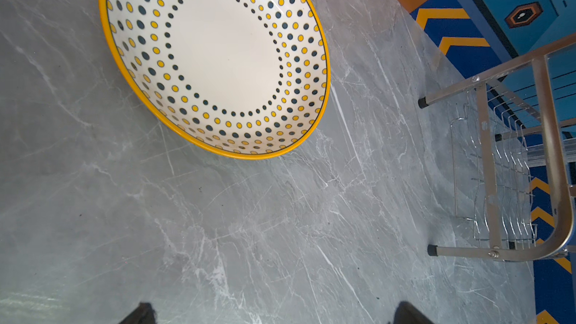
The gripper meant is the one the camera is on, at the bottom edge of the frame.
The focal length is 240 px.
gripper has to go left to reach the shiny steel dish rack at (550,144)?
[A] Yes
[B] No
B

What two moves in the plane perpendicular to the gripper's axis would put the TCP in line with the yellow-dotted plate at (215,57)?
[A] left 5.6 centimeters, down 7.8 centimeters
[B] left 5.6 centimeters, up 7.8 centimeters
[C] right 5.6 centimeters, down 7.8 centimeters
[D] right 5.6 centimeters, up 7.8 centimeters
B

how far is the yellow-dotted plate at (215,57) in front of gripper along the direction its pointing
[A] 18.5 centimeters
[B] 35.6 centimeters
A

